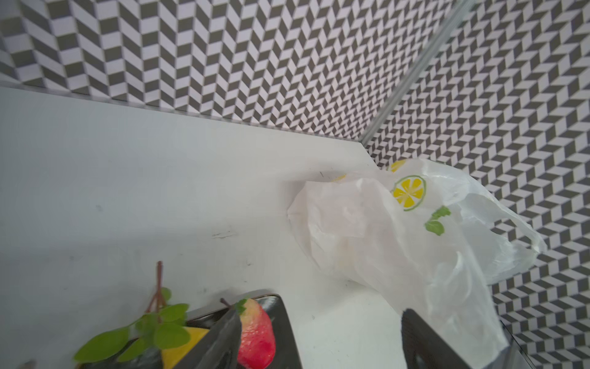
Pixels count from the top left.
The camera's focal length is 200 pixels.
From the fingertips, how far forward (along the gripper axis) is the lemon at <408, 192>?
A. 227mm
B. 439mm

A

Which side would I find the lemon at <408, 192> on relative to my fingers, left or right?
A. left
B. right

B

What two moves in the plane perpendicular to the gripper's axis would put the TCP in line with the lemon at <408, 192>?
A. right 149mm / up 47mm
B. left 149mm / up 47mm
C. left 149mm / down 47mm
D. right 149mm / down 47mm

D

